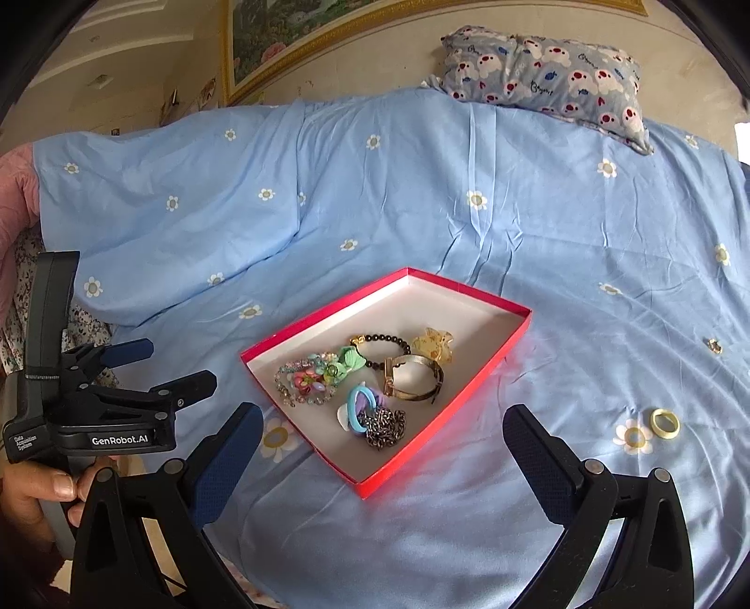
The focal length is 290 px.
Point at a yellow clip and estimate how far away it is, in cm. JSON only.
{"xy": [433, 349], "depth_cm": 29.5}
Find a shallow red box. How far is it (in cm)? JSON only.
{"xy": [468, 389], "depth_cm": 24.0}
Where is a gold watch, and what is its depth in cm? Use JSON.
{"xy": [415, 382], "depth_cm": 28.1}
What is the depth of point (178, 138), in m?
0.585
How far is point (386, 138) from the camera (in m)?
0.635
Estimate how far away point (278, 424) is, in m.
0.252
